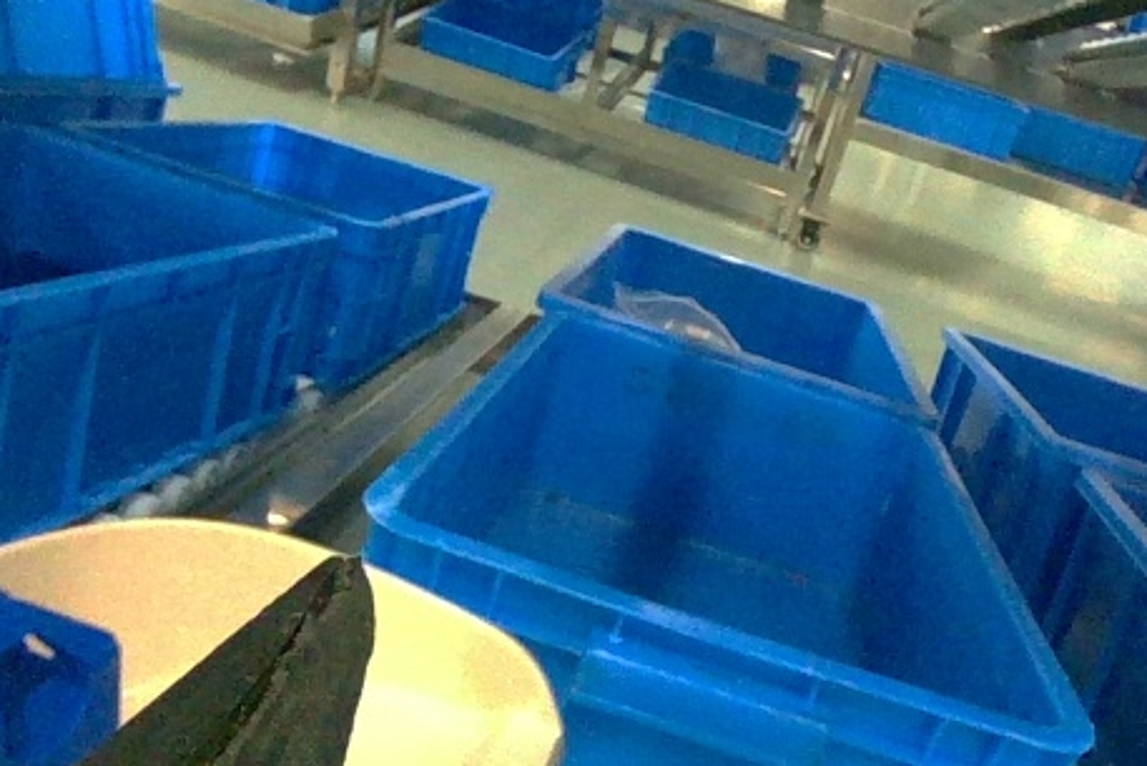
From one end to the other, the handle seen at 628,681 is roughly 101 mm.
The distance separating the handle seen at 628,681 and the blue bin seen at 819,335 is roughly 849 mm.
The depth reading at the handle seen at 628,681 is 388 mm.
